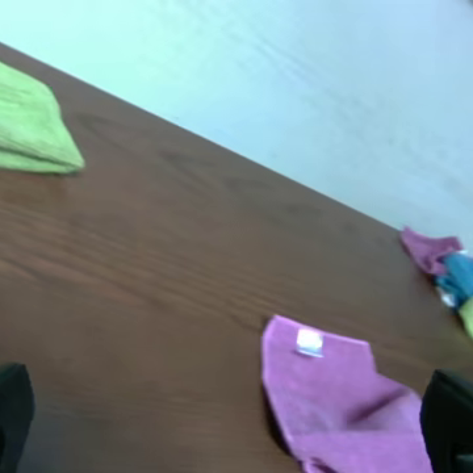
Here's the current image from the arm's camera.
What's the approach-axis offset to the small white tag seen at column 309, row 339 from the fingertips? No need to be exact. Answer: 24 centimetres.
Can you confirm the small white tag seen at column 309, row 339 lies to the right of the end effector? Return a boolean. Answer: True
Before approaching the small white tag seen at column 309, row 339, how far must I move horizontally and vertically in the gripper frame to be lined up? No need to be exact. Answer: Right 8 centimetres, down 18 centimetres.
